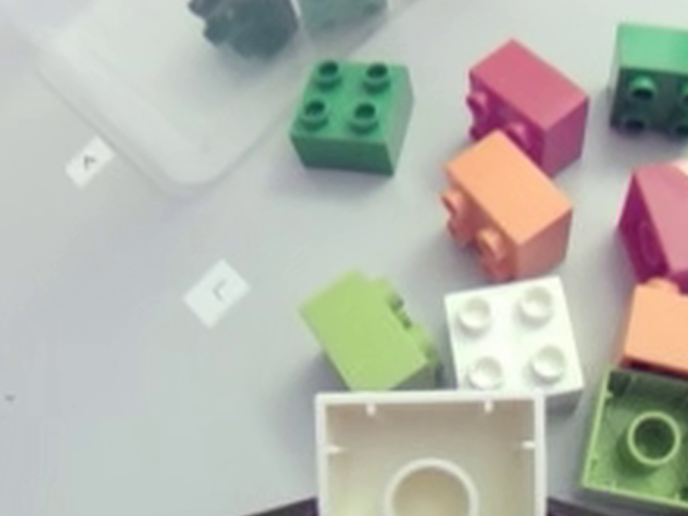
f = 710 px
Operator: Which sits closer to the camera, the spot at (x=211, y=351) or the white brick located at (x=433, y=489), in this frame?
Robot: white brick located at (x=433, y=489)
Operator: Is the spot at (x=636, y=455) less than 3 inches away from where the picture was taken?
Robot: No
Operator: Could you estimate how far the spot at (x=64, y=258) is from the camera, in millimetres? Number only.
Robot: 243
